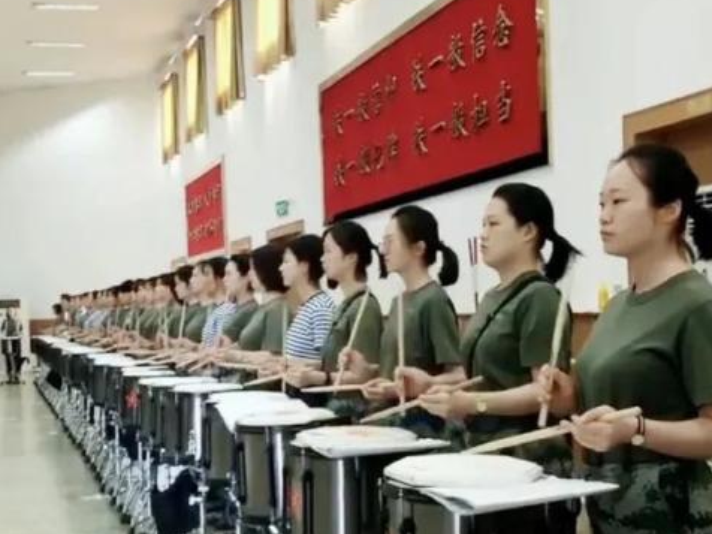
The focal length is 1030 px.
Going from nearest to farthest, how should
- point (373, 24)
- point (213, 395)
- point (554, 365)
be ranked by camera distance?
point (554, 365)
point (213, 395)
point (373, 24)

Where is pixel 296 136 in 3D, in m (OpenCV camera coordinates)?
(-0.50, -1.10, 8.69)

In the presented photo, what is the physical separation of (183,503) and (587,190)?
2189 mm

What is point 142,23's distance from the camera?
12.3m

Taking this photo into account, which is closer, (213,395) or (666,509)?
(666,509)

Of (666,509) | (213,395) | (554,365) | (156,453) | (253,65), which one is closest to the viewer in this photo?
(666,509)

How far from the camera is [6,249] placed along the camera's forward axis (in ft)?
53.5

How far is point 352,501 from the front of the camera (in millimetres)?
2397

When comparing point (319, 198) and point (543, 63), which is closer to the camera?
point (543, 63)

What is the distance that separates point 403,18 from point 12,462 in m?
4.07

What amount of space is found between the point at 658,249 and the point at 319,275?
2403 mm

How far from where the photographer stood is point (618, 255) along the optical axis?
1900 millimetres

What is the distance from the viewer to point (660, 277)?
1.83 meters

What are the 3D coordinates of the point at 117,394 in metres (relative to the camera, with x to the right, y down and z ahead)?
(-1.25, 0.67, 5.35)

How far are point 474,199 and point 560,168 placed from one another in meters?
0.86

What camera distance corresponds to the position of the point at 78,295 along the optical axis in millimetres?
15618

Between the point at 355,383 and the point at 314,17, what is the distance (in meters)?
5.23

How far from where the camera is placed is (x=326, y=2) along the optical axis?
7413 millimetres

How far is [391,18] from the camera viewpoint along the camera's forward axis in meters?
6.57

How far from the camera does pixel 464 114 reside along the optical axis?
222 inches

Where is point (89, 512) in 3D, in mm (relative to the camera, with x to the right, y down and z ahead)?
(-1428, 1312, 5428)

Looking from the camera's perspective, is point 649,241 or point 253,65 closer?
point 649,241

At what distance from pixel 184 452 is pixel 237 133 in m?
7.16
